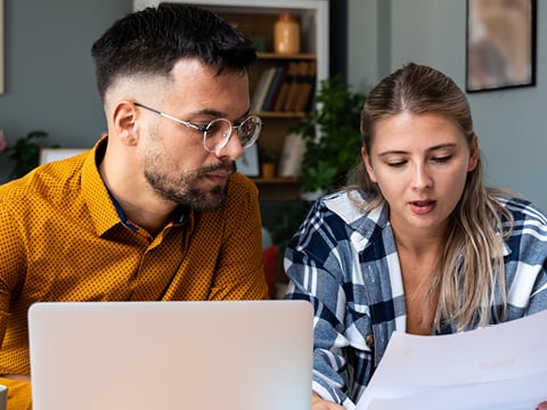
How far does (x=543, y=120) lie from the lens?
183 inches

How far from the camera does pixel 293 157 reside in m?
6.41

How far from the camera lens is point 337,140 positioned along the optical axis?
561cm

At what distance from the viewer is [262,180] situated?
20.9 ft

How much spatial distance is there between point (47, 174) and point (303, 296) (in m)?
0.47

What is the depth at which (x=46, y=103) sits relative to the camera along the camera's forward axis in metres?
6.55

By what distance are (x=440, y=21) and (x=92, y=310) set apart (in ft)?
13.8

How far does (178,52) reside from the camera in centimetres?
206

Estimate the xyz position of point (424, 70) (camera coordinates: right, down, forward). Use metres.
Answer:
(0.26, -0.23, 2.09)

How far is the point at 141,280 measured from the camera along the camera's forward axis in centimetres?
206

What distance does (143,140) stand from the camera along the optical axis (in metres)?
2.05

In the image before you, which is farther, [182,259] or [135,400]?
[182,259]

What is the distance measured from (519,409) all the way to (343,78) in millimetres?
4909

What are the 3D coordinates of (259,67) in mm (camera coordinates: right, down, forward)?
(-72, -718, 6512)

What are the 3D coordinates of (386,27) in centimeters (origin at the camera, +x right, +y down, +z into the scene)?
(55, -85, 596)

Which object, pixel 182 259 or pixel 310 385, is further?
pixel 182 259

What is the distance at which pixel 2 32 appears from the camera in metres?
6.47

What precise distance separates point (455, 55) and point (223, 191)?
337cm

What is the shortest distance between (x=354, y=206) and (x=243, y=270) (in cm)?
22

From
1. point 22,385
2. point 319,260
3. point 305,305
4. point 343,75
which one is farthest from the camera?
point 343,75

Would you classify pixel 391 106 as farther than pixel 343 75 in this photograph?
No

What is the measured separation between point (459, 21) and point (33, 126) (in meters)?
2.44

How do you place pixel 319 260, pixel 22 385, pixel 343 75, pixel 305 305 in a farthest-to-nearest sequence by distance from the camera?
1. pixel 343 75
2. pixel 319 260
3. pixel 22 385
4. pixel 305 305
